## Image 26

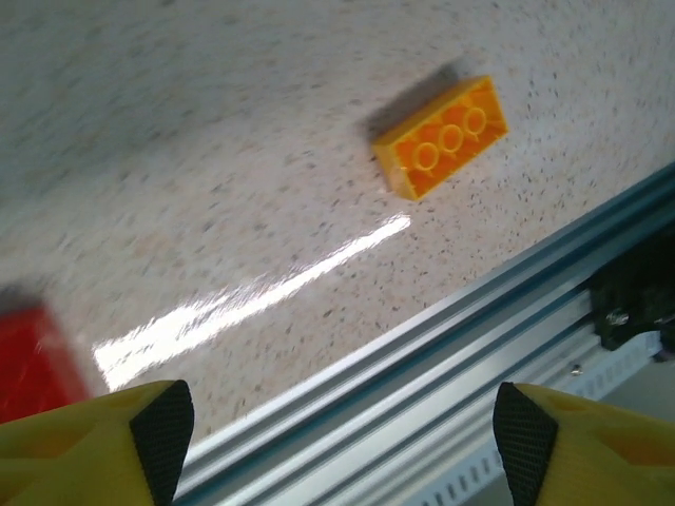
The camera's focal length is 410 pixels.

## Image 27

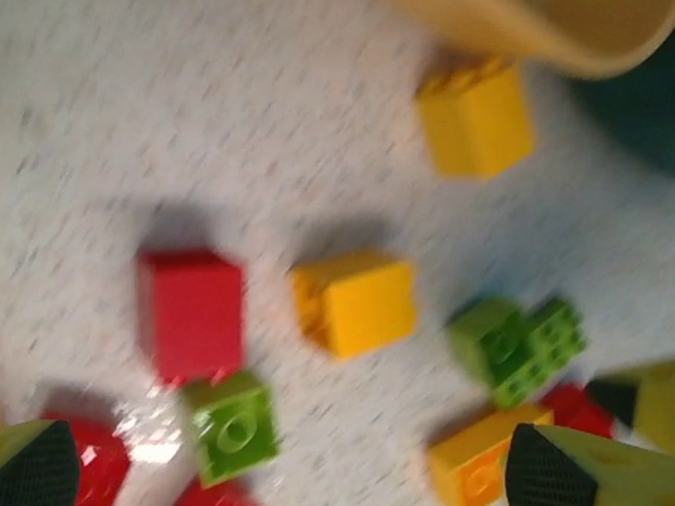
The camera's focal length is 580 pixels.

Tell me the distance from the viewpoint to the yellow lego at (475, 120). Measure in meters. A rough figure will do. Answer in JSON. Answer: {"answer_m": 0.23}
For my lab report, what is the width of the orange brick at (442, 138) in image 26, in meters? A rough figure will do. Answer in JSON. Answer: {"answer_m": 0.04}
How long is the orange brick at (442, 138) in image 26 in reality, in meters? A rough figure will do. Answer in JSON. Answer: {"answer_m": 0.07}
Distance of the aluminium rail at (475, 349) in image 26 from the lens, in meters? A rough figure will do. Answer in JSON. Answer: {"answer_m": 0.27}
